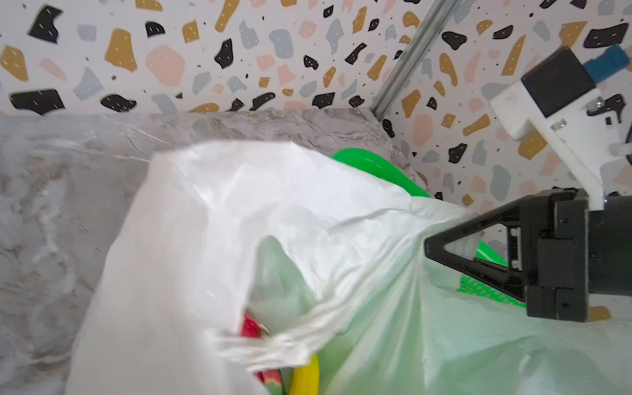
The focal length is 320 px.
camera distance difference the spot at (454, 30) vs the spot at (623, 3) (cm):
16.0
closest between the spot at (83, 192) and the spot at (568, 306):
spot at (568, 306)
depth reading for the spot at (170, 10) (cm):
43.7
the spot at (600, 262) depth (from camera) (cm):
20.5
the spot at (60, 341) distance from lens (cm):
26.2
